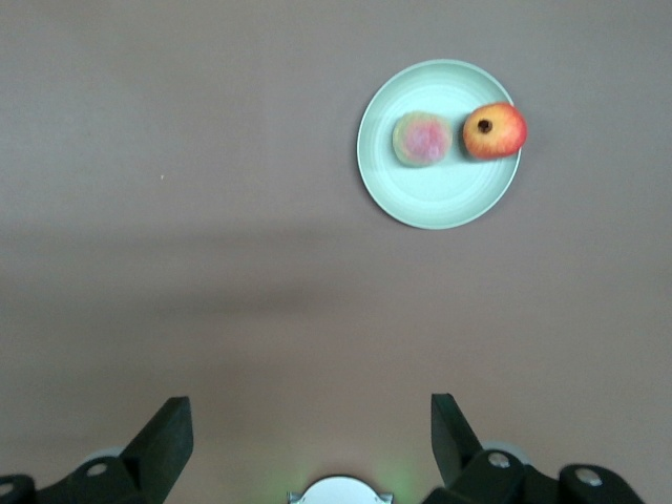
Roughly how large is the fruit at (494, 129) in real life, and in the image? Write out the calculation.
Physical size ≈ 6.8 cm
Edge pixels: (488, 104), (501, 157)
Size in the image = √((501 − 488)² + (157 − 104)²) = 55 px
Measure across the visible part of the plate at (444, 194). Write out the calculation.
Physical size ≈ 22.7 cm
Edge pixels: (423, 62), (450, 227)
Size in the image = √((450 − 423)² + (227 − 62)²) = 167 px
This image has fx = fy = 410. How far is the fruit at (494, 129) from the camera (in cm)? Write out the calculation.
Depth = focal length × physical size / size in the image = 410 × 6.8 / 55 = 50.7 cm
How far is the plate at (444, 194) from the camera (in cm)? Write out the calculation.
Depth = focal length × physical size / size in the image = 410 × 22.7 / 167 = 55.7 cm
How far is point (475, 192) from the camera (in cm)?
58.0
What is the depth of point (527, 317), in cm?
62.6
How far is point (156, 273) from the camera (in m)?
0.630
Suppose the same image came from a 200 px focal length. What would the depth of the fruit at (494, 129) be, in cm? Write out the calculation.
Depth = focal length × physical size / size in the image = 200 × 6.8 / 55 = 24.7 cm
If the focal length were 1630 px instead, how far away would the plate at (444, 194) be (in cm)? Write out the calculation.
Depth = focal length × physical size / size in the image = 1630 × 22.7 / 167 = 221.6 cm
